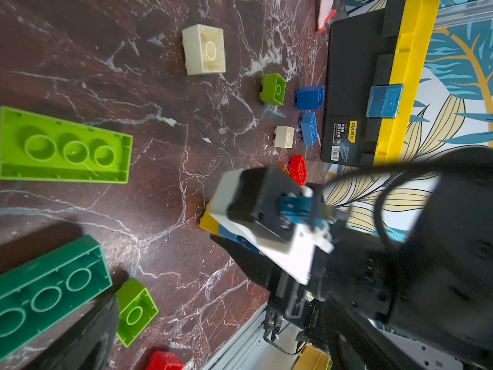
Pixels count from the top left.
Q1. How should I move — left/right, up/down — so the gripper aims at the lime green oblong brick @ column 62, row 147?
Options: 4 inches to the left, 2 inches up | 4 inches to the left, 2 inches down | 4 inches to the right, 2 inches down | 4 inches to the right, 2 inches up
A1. 4 inches to the left, 2 inches up

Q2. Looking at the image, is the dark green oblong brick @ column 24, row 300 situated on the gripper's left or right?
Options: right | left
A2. left

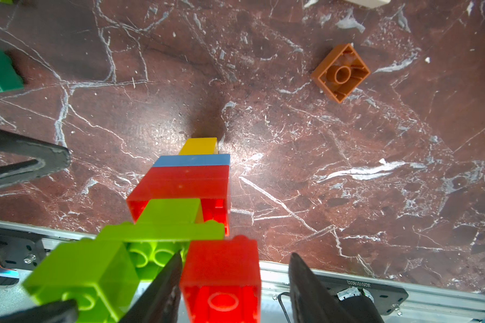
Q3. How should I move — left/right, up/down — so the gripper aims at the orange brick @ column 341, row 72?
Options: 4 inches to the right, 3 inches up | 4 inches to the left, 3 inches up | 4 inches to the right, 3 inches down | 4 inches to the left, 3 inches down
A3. 4 inches to the right, 3 inches up

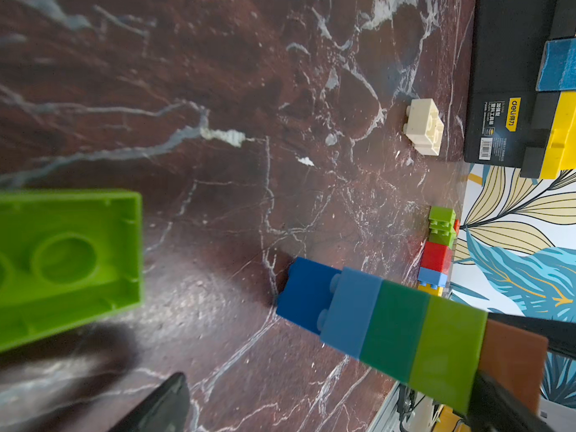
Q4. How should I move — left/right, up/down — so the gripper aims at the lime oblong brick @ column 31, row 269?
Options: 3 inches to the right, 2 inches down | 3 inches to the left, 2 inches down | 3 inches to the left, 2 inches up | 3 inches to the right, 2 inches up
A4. 3 inches to the left, 2 inches up

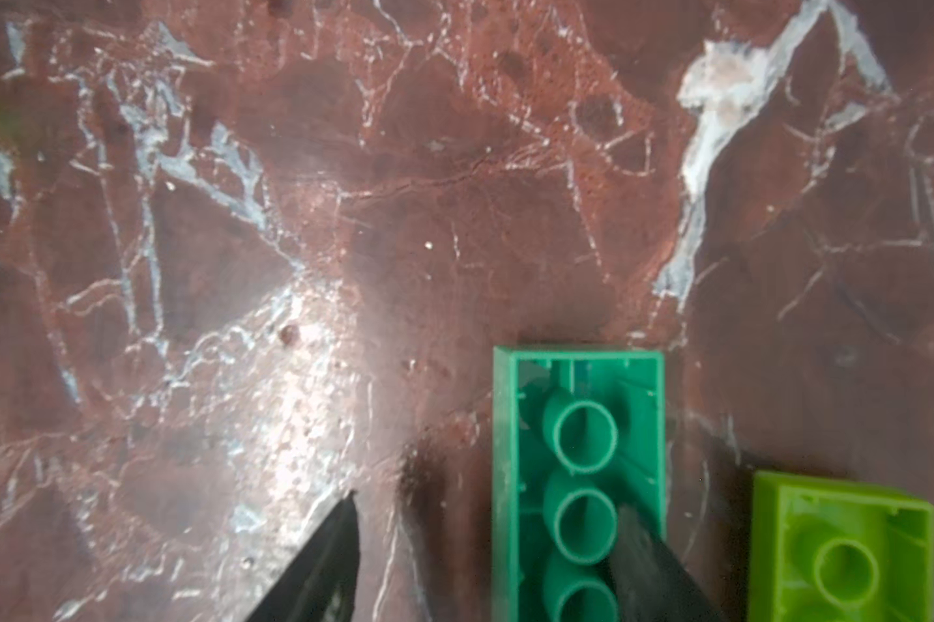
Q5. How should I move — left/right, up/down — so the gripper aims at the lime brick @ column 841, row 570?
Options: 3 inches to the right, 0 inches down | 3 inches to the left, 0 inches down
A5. 3 inches to the right, 0 inches down

